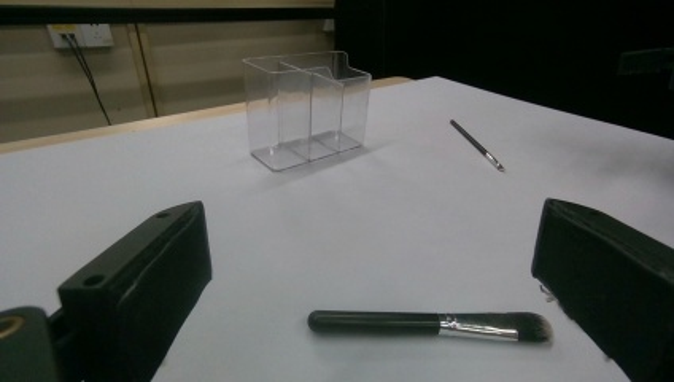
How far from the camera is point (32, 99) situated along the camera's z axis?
114.8 cm

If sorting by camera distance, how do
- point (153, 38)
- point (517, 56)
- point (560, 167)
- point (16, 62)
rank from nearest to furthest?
point (560, 167) < point (517, 56) < point (16, 62) < point (153, 38)

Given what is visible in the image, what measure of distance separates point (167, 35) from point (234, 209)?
1.366 meters

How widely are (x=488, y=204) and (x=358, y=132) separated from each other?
0.163 m

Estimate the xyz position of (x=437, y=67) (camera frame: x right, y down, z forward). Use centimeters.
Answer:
(37.2, -45.8, 127.5)

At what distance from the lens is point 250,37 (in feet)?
5.211

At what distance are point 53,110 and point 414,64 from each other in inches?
52.45

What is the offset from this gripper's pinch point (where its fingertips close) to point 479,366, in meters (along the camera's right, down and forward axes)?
(0.068, 0.088, 0.073)

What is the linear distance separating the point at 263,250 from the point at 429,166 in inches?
8.58

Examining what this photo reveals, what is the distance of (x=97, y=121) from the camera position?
4.283ft

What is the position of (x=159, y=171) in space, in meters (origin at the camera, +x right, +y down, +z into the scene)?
(-0.177, -0.020, 0.342)

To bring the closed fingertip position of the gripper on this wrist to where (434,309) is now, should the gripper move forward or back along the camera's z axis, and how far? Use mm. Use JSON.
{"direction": "forward", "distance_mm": 104}

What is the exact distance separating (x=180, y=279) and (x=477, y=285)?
21.3cm

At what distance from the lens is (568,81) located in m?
0.910

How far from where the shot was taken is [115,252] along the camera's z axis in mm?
65

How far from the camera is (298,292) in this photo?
0.223 metres

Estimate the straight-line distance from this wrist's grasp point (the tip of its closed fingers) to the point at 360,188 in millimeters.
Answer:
224

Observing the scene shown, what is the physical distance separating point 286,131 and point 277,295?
170 millimetres

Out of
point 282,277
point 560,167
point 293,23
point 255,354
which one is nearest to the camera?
point 255,354

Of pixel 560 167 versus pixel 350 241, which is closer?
pixel 350 241

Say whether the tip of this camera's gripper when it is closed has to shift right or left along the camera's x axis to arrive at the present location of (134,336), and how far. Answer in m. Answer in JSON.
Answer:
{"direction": "left", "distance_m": 0.045}

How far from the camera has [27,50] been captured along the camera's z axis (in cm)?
109.2

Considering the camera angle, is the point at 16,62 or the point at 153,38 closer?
the point at 16,62

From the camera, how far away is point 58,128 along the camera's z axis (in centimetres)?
122.8

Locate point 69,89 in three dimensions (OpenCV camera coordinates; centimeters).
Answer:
(-94.4, -35.7, 120.3)

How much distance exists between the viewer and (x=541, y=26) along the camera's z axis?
933mm

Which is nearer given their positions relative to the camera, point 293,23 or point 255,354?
point 255,354
